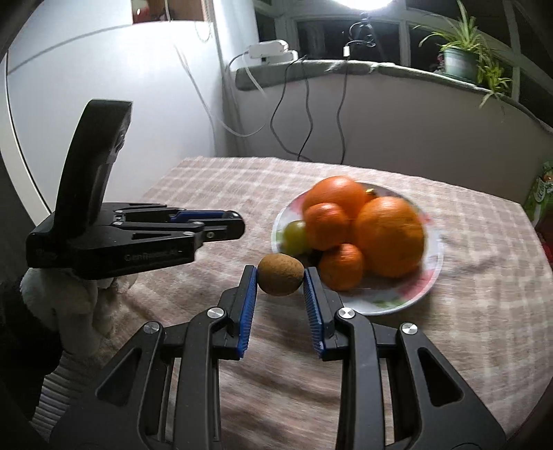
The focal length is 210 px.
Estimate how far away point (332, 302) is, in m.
0.09
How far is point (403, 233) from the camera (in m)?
0.15
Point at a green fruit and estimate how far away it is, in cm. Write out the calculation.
Location: (294, 238)
Endpoints: (290, 222), (297, 255)
Apparent size = sqrt((297 - 290)^2 + (255 - 222)^2) = 34 px
Real size ≈ 3.0 cm
Distance = focal length * real size / apparent size = 210 * 3.0 / 34 = 18.5 cm
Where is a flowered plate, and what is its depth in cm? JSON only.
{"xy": [379, 296], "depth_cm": 15.5}
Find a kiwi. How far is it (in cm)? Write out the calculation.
Location: (279, 271)
Endpoints: (257, 274), (303, 274)
Apparent size = 303 - 257 = 46 px
Real size ≈ 2.5 cm
Distance = focal length * real size / apparent size = 210 * 2.5 / 46 = 11.4 cm
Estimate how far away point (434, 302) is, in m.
0.15
